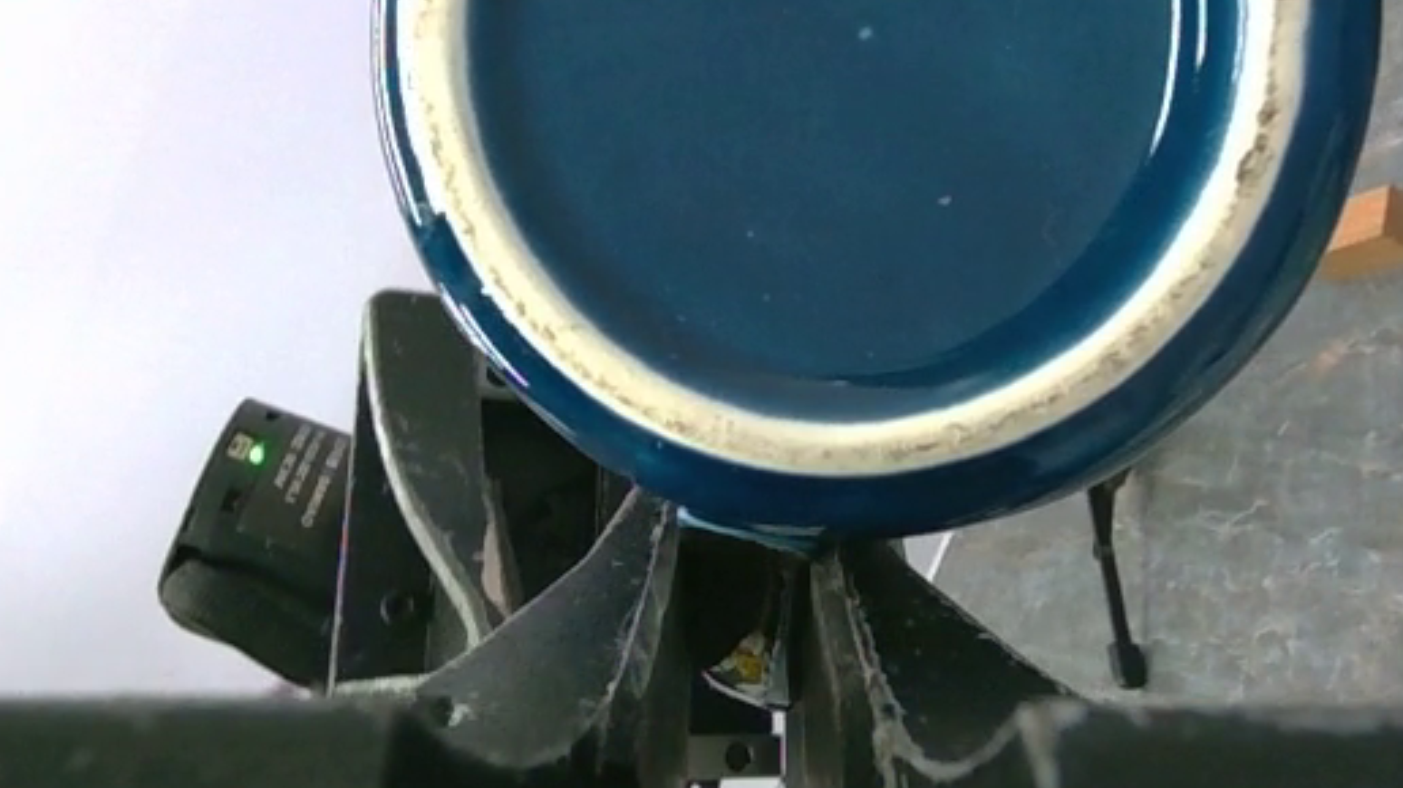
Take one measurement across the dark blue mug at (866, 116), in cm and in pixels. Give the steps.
Real size ≈ 7.8 cm
Opposite edges: (382, 116), (1366, 116)
Size in pixels = 1366 - 382 = 984 px
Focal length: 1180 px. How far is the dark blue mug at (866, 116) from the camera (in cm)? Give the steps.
Distance = focal length · real size / size in pixels = 1180 · 7.8 / 984 = 9.4 cm
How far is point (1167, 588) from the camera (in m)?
0.563
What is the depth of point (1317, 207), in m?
0.090
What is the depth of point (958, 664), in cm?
8.3
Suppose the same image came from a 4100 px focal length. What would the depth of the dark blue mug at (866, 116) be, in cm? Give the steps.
Distance = focal length · real size / size in pixels = 4100 · 7.8 / 984 = 32.5 cm
